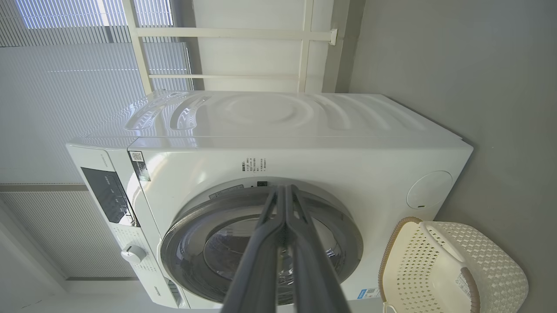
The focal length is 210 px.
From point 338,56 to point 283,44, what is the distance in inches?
10.90

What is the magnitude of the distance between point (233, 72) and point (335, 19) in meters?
0.536

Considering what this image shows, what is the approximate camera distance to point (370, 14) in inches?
31.62

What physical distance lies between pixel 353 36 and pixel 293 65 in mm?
307

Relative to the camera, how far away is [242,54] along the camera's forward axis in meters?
1.037

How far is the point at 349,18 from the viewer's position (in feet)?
2.806

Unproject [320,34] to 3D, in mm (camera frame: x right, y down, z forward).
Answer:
(197, -567, 985)

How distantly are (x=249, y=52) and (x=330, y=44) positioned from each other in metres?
0.393

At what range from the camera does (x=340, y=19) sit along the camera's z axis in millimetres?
902

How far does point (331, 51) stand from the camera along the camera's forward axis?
101.5 cm

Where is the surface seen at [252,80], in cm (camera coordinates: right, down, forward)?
(-13.2, -38.7, 109.7)

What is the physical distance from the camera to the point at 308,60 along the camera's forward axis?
1077 millimetres

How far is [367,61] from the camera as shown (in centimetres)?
83.1

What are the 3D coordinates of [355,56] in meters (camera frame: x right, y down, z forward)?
(0.343, -0.439, 0.937)

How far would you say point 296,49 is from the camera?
1042mm

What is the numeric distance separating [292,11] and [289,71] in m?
0.257

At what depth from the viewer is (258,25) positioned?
96.9cm
